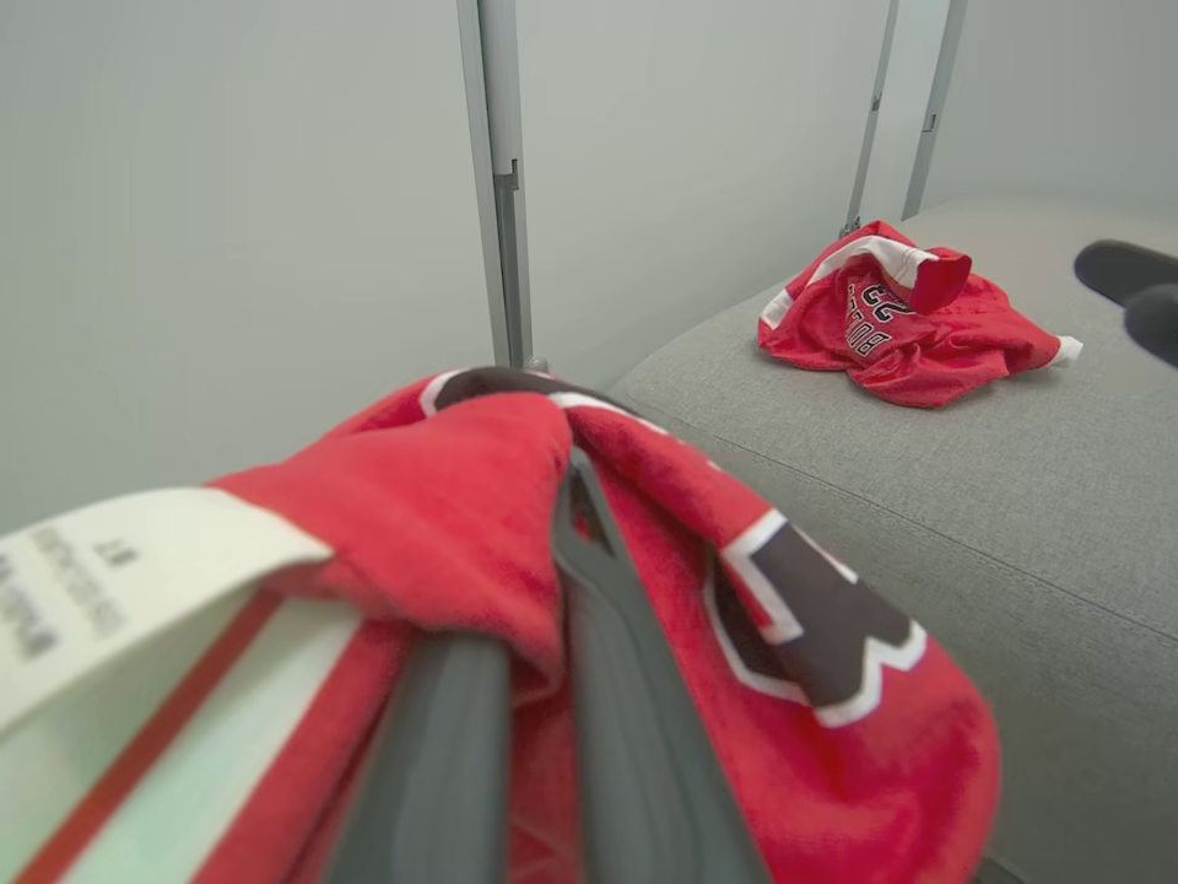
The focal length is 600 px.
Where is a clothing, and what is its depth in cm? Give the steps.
Position in the image: (885, 314)
Edges: (892, 402), (953, 250)
Size in pixels = sqrt((953 - 892)**2 + (402 - 250)**2) = 164 px
Real size ~ 11.6 cm
Depth = focal length * real size / size in pixels = 600 * 11.6 / 164 = 42.4 cm
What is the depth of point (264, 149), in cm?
48.9
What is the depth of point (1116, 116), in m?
1.016
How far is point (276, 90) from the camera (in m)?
0.481
